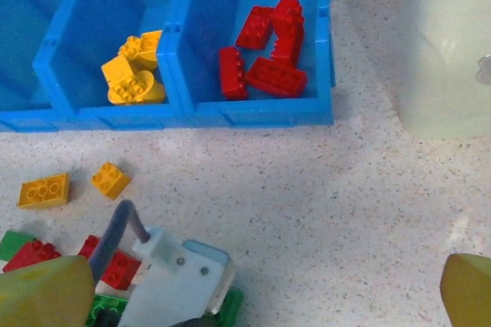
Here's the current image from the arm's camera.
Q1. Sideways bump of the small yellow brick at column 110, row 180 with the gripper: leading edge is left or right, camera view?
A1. Left.

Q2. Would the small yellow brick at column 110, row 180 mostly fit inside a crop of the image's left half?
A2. Yes.

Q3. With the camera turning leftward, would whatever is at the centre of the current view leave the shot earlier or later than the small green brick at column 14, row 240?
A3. Earlier.

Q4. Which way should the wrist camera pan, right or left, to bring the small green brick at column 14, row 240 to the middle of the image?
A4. Left.

